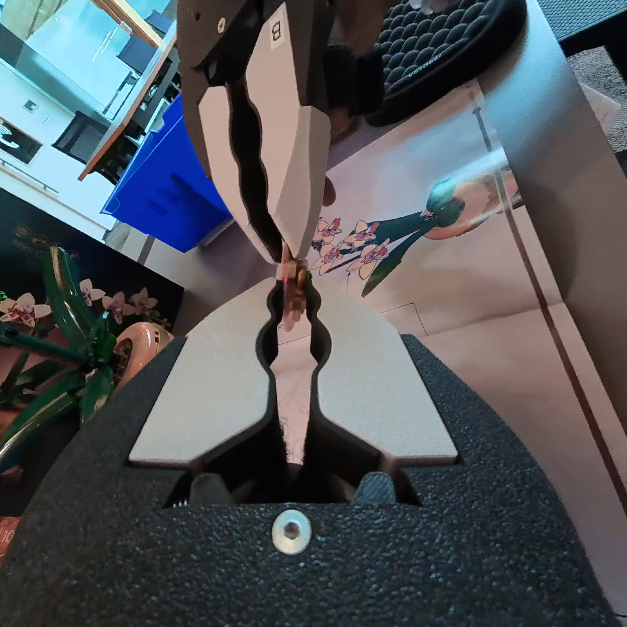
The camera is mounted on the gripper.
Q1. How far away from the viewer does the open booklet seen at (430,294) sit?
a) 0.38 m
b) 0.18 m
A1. b

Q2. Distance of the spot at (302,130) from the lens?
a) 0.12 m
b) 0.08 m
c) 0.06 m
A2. a

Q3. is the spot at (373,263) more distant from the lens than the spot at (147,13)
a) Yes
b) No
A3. b

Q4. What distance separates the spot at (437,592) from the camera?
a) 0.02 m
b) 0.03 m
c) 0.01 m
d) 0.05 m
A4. d

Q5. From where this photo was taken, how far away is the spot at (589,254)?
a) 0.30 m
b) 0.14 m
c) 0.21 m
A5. b

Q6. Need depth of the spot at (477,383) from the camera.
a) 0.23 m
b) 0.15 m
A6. b

